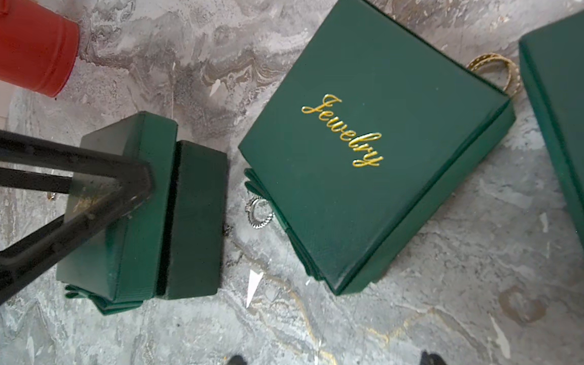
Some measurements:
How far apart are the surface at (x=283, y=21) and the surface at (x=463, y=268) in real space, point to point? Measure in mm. about 173 millimeters
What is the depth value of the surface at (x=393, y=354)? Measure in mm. about 140 millimeters
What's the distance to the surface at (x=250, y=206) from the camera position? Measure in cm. about 20.8 centimeters
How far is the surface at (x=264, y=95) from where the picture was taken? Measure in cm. about 21.9 centimeters
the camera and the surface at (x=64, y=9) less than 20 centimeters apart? no
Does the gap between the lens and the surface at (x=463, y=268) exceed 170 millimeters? no
